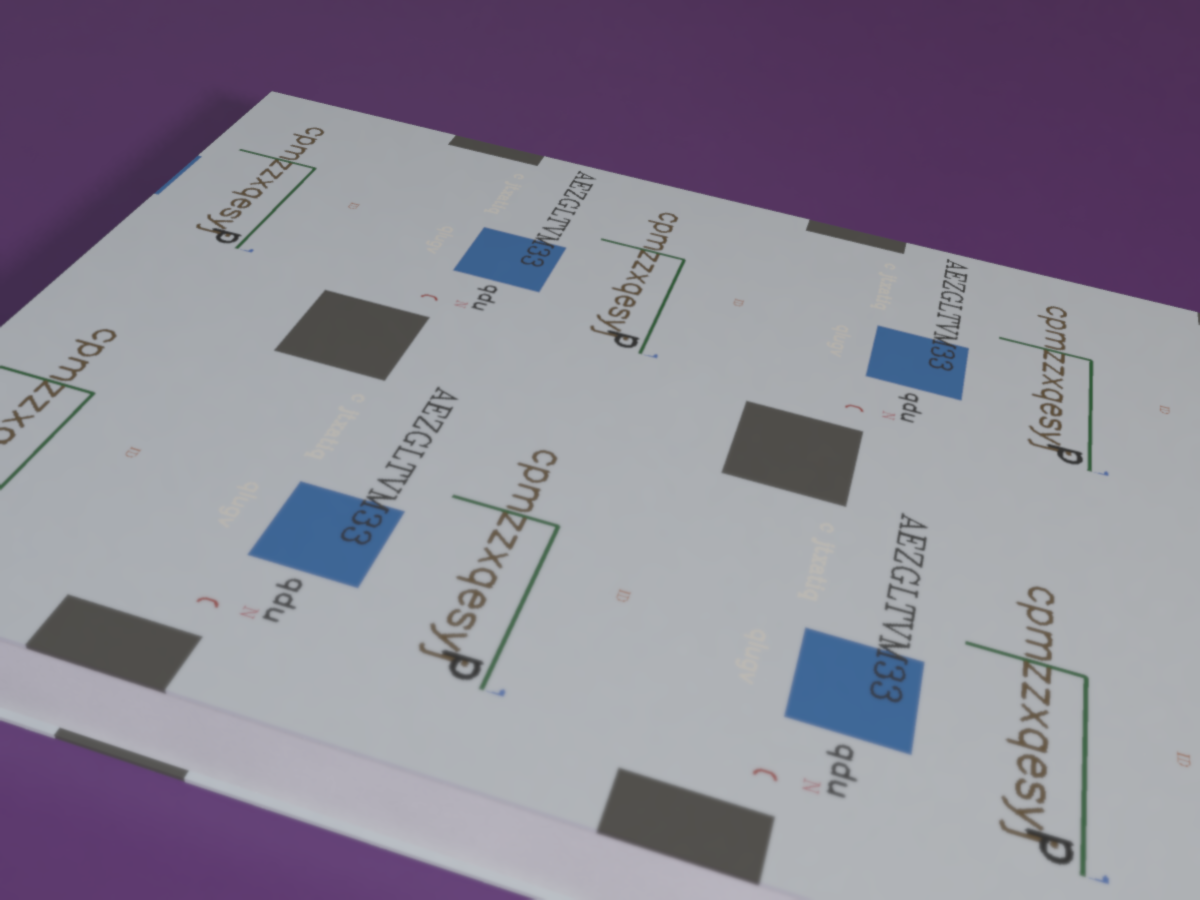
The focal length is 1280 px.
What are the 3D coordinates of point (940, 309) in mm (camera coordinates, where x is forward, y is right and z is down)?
(274, 73, -30)

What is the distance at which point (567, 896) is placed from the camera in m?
0.189

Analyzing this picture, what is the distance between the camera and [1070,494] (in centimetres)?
23.3

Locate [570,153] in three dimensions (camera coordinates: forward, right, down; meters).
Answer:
(0.356, -0.008, -0.082)

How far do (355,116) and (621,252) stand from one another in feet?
0.269

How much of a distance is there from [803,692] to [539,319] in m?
0.100

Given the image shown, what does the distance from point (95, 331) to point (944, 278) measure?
0.581 ft

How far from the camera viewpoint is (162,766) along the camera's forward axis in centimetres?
19.9

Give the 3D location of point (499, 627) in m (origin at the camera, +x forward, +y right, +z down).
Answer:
(0.198, -0.016, 0.027)

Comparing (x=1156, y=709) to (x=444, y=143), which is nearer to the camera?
(x=1156, y=709)

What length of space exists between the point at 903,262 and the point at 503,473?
0.379ft

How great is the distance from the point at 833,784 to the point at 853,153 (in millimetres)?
235

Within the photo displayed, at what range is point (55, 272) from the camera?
0.960 feet

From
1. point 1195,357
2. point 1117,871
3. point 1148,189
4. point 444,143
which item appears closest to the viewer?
point 1117,871

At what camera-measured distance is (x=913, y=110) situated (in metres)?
0.396

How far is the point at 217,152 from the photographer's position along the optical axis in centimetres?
29.4

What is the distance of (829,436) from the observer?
239 mm

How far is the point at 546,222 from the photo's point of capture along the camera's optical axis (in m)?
0.285

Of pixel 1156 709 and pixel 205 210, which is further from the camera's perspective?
pixel 205 210

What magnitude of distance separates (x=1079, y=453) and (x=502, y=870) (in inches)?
5.23

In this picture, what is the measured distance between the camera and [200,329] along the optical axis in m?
0.245

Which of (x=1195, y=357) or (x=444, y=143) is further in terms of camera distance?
(x=444, y=143)

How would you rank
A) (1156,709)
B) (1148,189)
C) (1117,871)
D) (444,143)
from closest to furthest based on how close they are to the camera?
(1117,871), (1156,709), (444,143), (1148,189)
